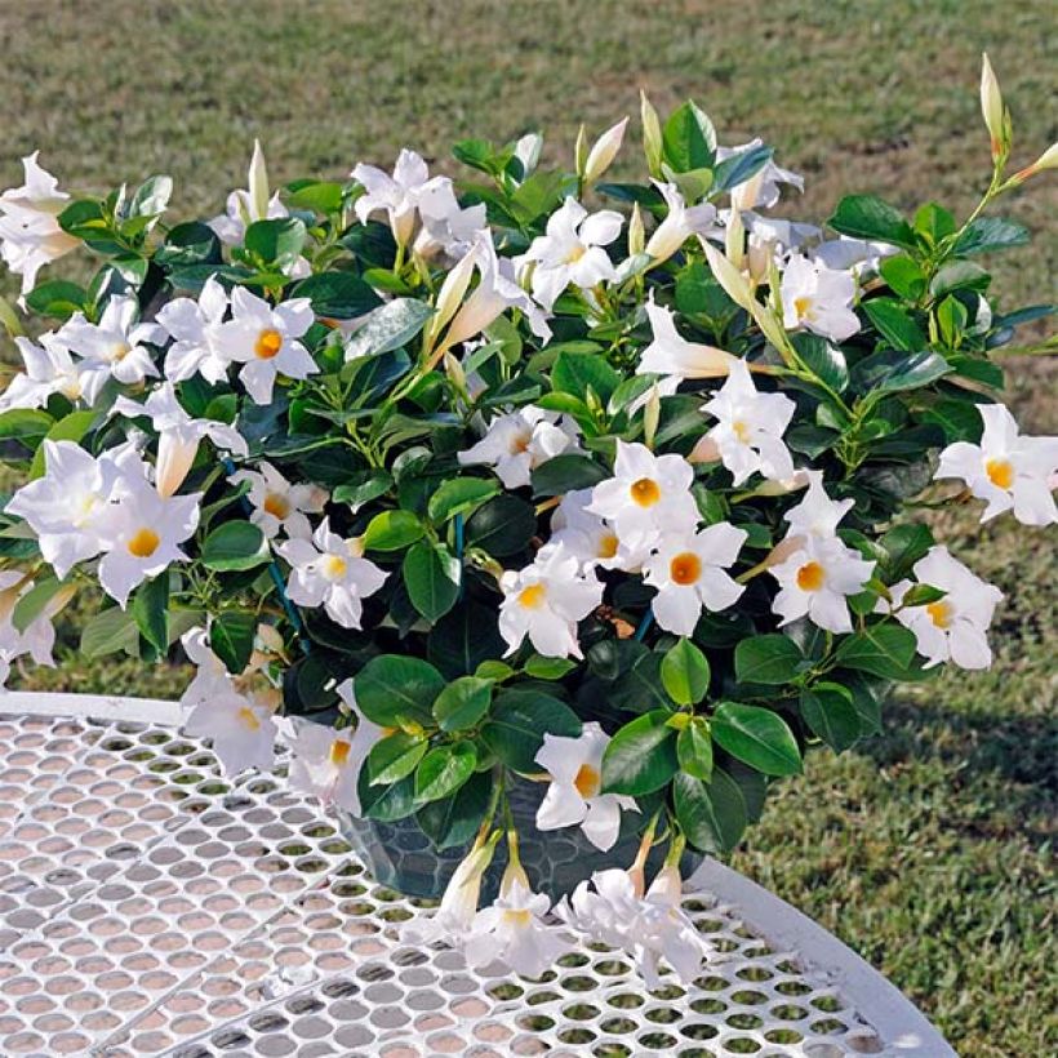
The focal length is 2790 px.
distance the cream flower bud at (604,151) and the plant pot at (536,849)
I need it in m. Tell me briefly. Answer: Best guess: 0.55 m.
the cream flower bud at (604,151), width
I need it in m. Answer in a sentence. Answer: I'd say 0.02 m.
Longest side of the flower with yellow center at (579,787) — how long in m? Answer in a sentence. Answer: I'd put the flower with yellow center at (579,787) at 0.08 m.
What's the white mandevilla bloom at (142,532)'s width in m? Answer in a sentence. Answer: My estimate is 0.07 m.
